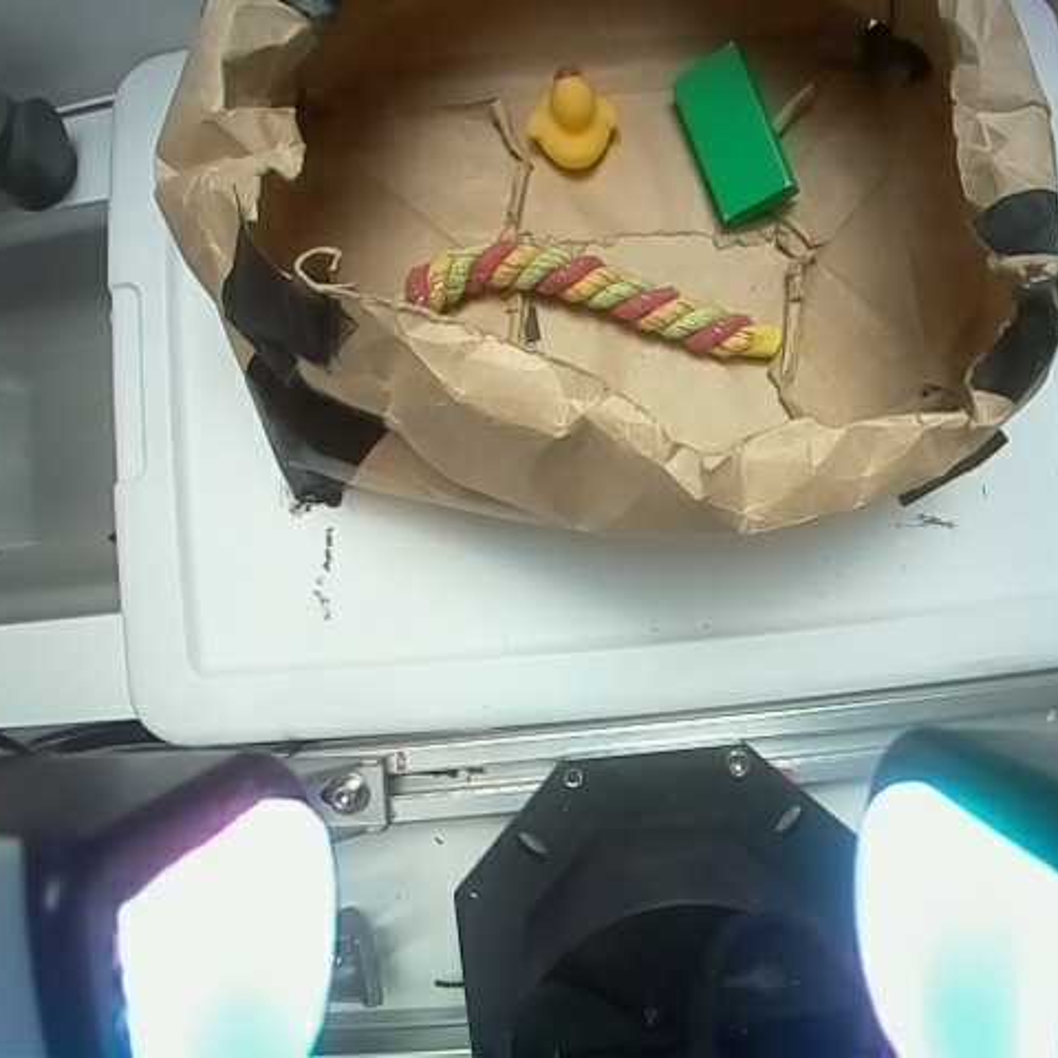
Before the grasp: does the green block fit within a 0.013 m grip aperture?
no
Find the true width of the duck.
~0.030 m
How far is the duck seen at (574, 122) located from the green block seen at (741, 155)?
~0.065 m
